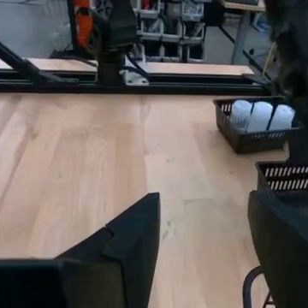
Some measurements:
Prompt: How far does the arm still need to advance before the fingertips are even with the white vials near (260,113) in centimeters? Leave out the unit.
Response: 39.2

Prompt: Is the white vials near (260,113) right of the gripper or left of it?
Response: right

